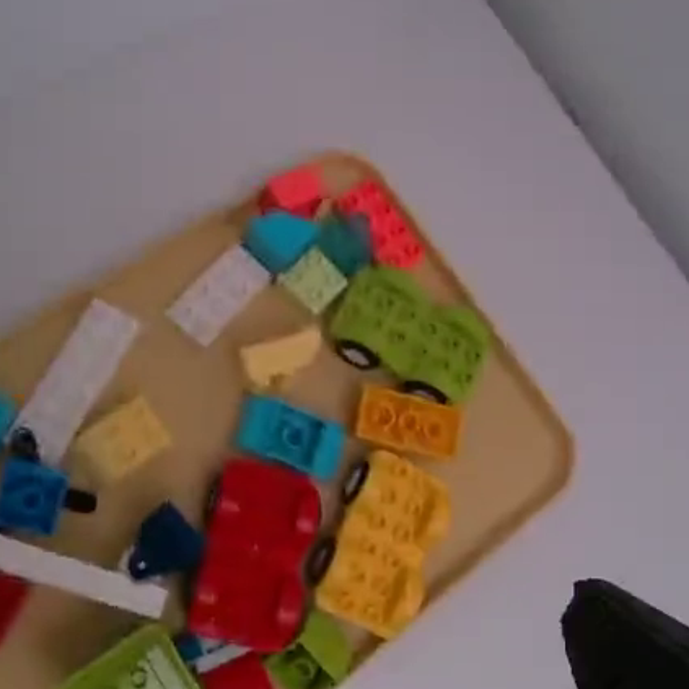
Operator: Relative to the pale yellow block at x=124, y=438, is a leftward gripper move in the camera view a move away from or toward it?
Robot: toward
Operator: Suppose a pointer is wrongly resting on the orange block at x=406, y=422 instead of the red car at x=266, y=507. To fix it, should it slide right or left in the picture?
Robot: left
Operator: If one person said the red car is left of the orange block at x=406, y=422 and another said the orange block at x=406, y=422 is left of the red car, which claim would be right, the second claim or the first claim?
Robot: the first claim
